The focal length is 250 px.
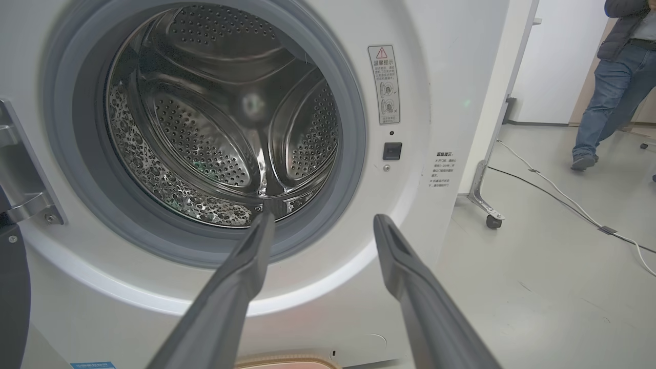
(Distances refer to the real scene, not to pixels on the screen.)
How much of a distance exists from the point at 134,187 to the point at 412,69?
0.370m

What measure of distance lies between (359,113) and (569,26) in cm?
357.2

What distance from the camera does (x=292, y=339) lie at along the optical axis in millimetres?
390

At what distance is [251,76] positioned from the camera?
51.2 cm

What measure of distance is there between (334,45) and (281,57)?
1.057ft

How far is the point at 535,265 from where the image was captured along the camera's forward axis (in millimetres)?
791

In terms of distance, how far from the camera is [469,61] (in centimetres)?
23.6

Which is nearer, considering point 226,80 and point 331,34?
point 331,34

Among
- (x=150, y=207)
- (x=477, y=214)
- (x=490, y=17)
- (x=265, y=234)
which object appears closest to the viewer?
(x=265, y=234)

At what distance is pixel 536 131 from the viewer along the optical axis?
257.4 centimetres

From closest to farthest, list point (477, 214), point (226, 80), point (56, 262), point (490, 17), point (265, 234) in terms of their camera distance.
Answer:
point (265, 234), point (490, 17), point (56, 262), point (226, 80), point (477, 214)

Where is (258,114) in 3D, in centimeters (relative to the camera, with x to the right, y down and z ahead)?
(-15.4, -18.7, 55.3)

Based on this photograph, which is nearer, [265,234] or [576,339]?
[265,234]

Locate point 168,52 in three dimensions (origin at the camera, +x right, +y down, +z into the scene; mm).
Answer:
(-324, -298, 493)

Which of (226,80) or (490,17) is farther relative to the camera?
(226,80)

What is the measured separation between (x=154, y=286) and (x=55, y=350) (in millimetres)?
185

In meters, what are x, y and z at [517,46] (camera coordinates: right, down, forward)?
(0.618, -0.500, 0.784)

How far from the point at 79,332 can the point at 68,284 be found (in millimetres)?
92

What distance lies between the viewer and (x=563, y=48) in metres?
2.438

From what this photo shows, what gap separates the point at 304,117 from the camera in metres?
0.576

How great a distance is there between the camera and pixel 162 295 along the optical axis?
13.01 inches

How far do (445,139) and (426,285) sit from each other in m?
0.242

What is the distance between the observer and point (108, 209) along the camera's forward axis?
27.0 cm
